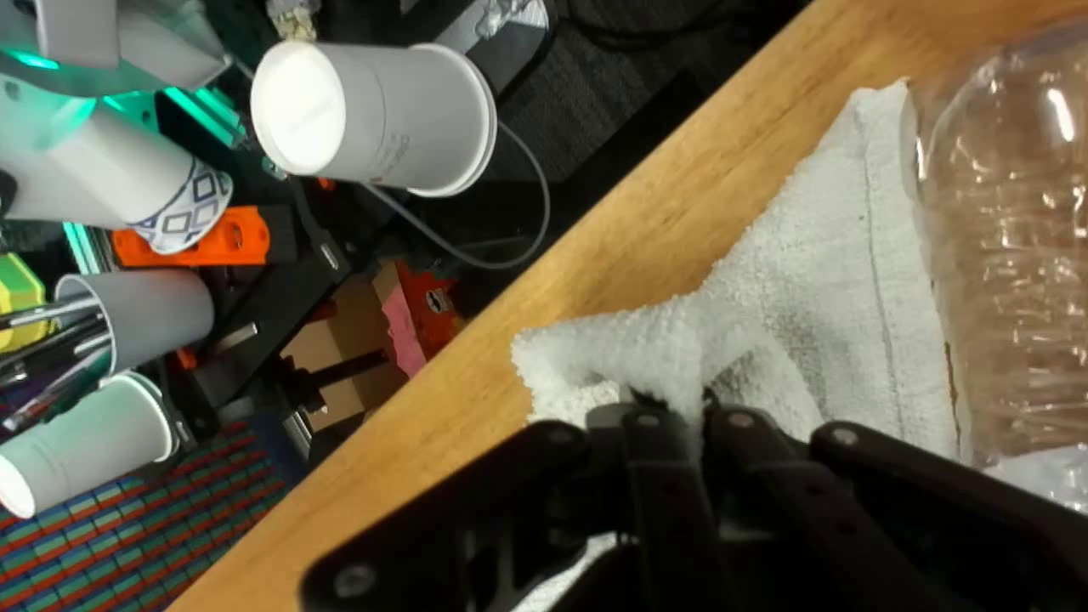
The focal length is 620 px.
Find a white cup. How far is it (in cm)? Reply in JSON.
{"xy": [373, 103], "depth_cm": 29.5}
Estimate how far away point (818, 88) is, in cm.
18.4
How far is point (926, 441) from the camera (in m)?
0.18
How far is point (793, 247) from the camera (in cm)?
17.8
